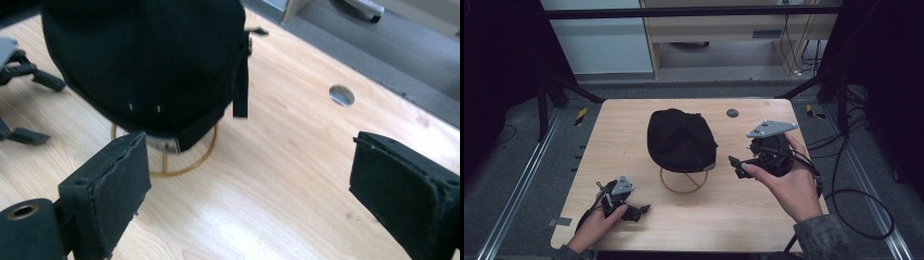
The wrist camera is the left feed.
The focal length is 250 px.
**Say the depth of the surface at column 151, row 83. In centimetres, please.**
Approximately 17.9 centimetres.

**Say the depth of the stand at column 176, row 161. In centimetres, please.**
Approximately 35.0 centimetres.

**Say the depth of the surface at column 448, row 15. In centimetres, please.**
Approximately 109.9 centimetres.

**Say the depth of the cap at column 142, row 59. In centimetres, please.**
Approximately 17.3 centimetres.

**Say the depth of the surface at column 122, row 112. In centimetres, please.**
Approximately 19.4 centimetres.

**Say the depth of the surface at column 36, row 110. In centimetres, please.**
Approximately 36.4 centimetres.

